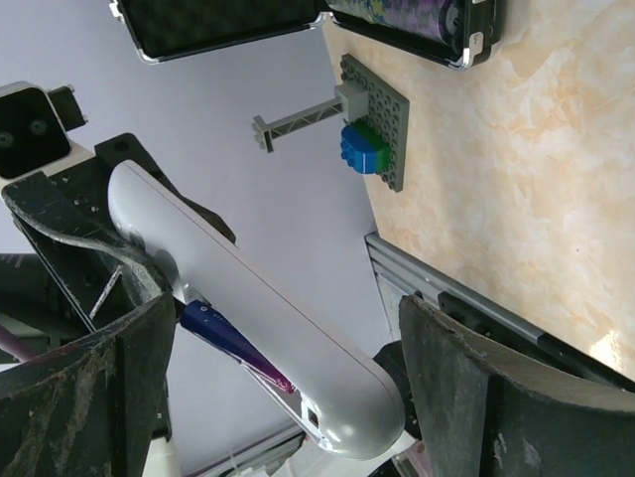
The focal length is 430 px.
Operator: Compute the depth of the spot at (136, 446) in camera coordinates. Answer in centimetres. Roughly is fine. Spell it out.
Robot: eleven centimetres
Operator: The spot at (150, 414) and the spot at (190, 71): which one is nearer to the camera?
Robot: the spot at (150, 414)
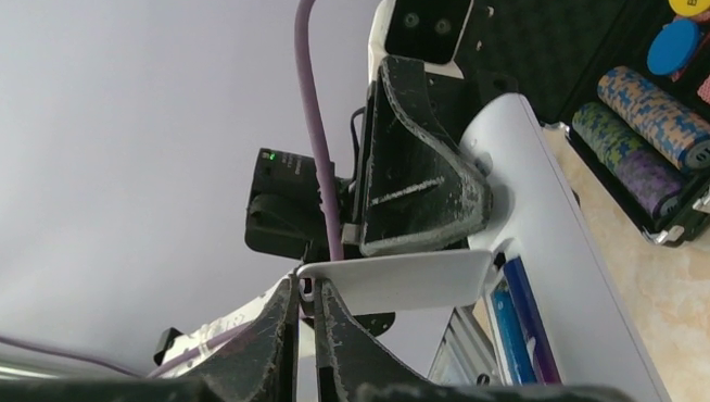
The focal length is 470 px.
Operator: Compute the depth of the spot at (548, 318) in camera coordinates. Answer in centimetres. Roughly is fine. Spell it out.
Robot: twelve centimetres
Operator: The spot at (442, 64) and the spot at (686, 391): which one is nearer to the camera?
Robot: the spot at (442, 64)
